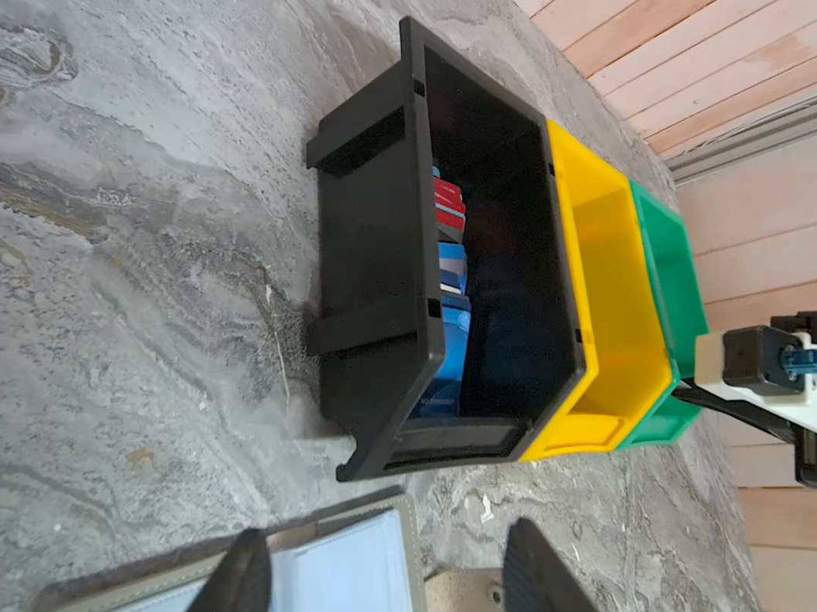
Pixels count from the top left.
what correction lines the end effector up with the black plastic bin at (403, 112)? horizontal and vertical
Answer in inches.
=> 0.4 to the right; 1.6 up
how far forward must the claw go to be level with the black plastic bin
Answer in inches.
=> 6.3
